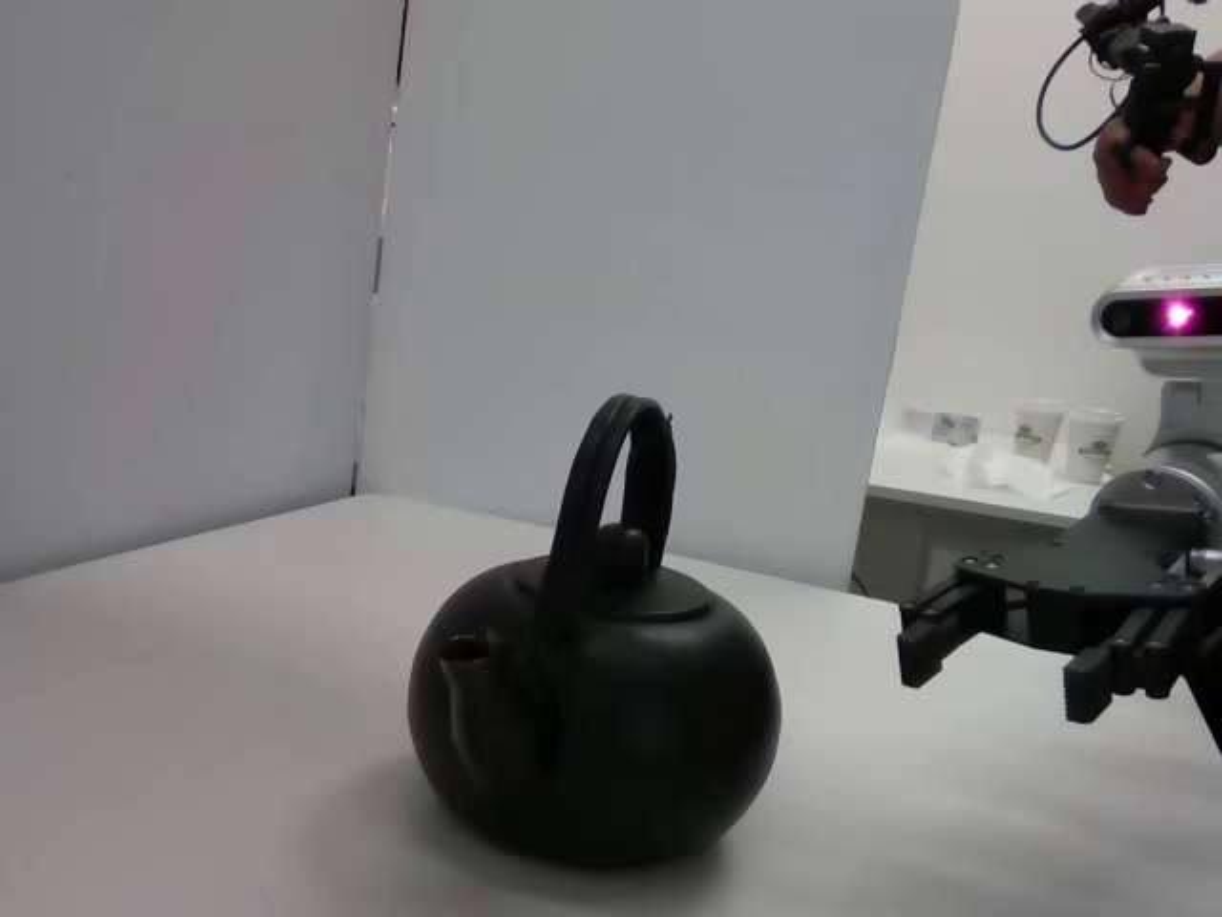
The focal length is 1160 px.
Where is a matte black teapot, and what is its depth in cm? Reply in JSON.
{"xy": [596, 702], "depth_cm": 36.7}
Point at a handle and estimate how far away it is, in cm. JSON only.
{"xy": [638, 419], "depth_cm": 42.8}
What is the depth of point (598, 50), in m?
0.858
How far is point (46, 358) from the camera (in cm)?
61.1
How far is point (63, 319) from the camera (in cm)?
61.6
